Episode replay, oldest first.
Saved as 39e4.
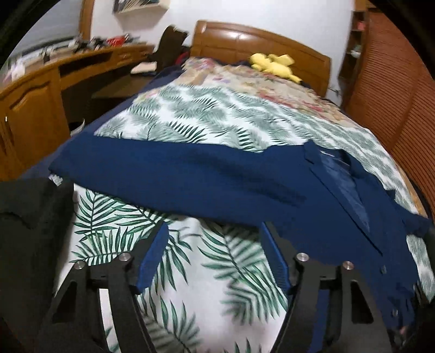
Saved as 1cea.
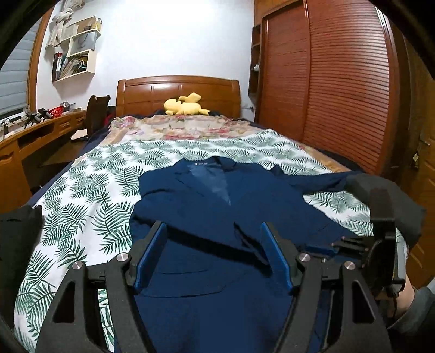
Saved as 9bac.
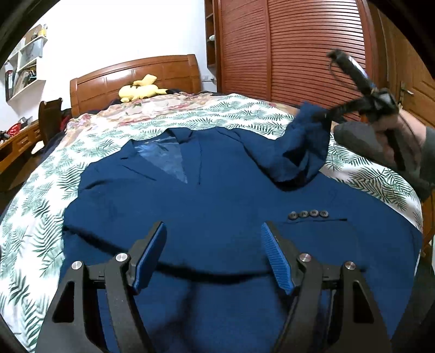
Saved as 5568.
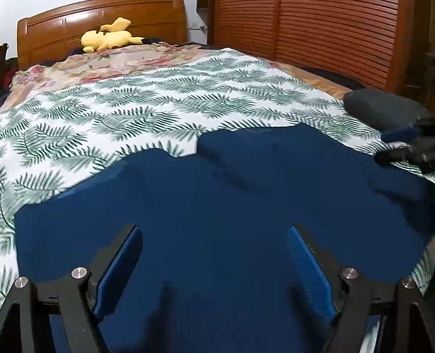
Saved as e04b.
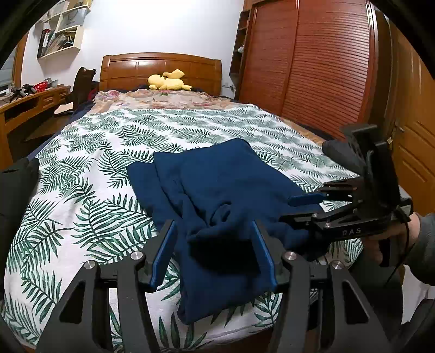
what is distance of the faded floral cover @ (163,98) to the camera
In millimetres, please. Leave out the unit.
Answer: 1220
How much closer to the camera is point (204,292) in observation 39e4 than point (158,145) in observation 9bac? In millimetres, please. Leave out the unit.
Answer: 309
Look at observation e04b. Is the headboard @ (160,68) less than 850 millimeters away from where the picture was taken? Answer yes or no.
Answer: no
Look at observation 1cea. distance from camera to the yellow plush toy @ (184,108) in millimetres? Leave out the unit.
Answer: 1478
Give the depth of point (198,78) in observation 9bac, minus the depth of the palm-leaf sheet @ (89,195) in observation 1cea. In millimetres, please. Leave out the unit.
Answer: 1206
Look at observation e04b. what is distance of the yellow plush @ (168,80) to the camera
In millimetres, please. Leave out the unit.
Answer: 1383
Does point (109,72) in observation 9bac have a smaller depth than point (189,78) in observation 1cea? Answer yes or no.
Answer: yes
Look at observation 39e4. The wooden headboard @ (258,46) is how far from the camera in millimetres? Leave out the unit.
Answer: 1091
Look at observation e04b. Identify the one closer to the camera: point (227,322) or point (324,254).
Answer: point (227,322)
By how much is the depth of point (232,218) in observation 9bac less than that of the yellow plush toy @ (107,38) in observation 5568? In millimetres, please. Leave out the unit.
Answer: 972
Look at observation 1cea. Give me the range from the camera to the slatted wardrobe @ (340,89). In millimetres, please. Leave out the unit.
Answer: 671
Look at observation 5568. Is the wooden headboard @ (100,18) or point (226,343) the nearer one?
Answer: point (226,343)
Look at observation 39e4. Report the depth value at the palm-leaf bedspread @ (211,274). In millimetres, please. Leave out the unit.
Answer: 141
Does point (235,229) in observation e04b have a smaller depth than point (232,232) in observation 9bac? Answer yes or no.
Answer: yes
